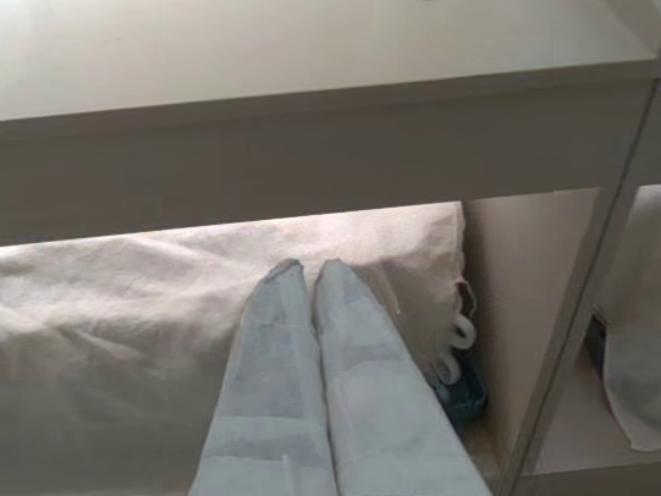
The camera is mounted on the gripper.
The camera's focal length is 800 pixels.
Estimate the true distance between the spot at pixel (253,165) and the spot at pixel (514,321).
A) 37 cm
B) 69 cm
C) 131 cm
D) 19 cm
A

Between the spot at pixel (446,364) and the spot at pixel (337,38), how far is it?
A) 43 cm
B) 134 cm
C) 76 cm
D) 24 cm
A

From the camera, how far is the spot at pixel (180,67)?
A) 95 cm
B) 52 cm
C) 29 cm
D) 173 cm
B

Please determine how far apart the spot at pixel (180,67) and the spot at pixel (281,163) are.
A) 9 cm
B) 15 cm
A

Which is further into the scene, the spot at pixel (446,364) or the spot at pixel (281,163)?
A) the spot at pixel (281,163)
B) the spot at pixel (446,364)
B

